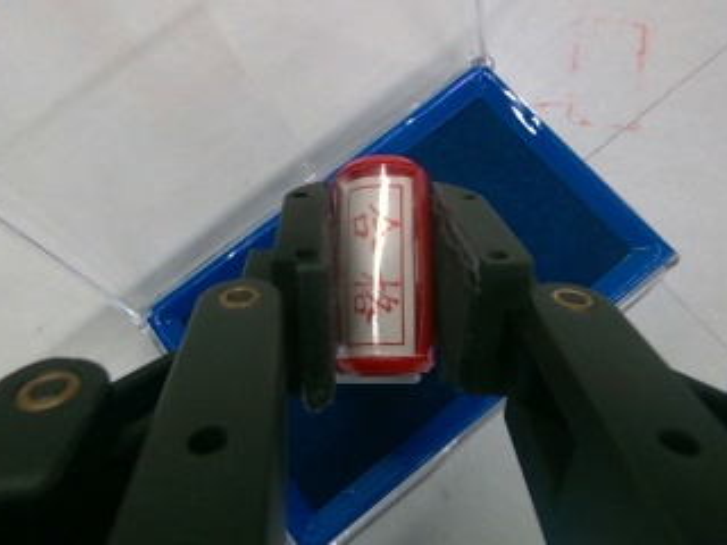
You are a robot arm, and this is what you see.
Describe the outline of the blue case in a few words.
Rectangular with slightly rounded corners

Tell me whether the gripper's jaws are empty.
No, they are holding a red object with a white label.

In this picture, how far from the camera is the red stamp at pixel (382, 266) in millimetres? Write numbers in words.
one hundred two millimetres

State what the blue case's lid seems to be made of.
It seems to be made of clear plastic.

